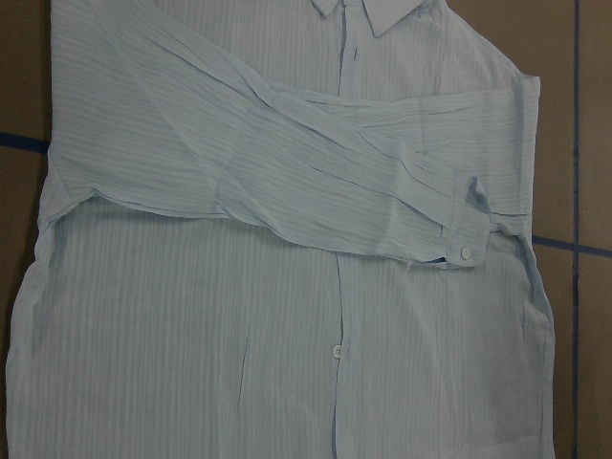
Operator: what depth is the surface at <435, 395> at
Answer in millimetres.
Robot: 464 millimetres
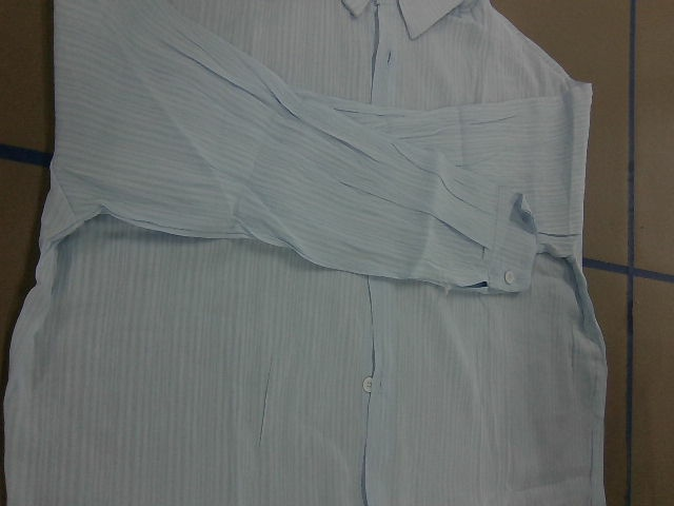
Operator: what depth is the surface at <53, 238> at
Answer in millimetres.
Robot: 326 millimetres
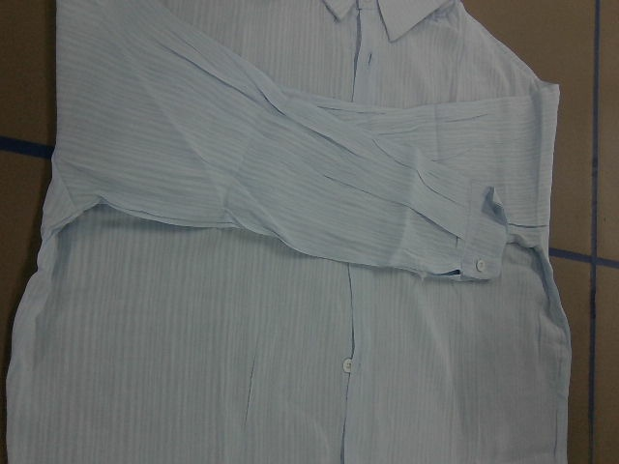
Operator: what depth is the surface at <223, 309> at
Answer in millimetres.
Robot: 368 millimetres
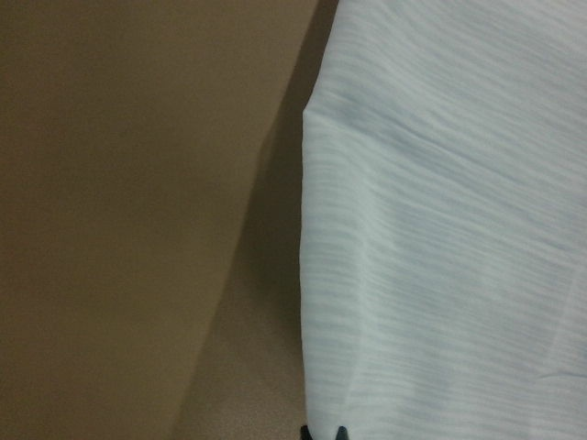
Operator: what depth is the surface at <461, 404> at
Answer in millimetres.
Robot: 217 millimetres
